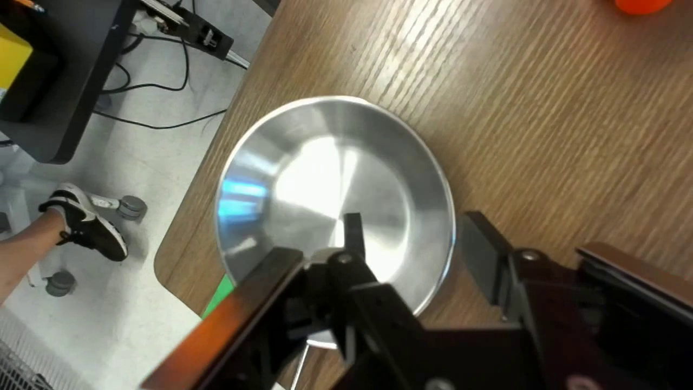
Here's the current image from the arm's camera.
Depth to the pan at (335,163), please. Measure in inches. No need to be exact. Spell it out.

Nine inches.

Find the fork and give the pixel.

Not in view.

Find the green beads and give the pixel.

Not visible.

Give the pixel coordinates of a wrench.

No wrench in this image.

Estimate how far from the lens the surface at (654,105) is. Measure in inches. No need to be exact. Spell it out.

Eight inches.

I want to know how far the surface at (584,175) is from the camera. Measure in inches. No need to be exact. Spell it out.

Eight inches.

